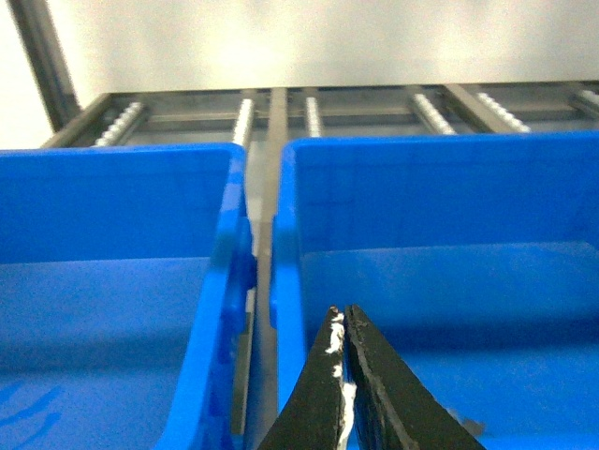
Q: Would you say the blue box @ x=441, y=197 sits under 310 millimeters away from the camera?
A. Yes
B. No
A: B. No
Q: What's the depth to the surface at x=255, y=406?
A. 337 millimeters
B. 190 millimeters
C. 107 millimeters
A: A. 337 millimeters
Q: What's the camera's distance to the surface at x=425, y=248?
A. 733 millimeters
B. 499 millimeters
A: B. 499 millimeters
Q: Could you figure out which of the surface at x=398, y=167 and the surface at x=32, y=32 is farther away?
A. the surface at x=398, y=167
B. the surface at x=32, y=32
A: B. the surface at x=32, y=32
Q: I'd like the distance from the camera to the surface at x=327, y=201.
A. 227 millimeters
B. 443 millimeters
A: B. 443 millimeters
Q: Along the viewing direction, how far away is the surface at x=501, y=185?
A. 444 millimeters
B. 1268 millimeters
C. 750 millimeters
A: A. 444 millimeters
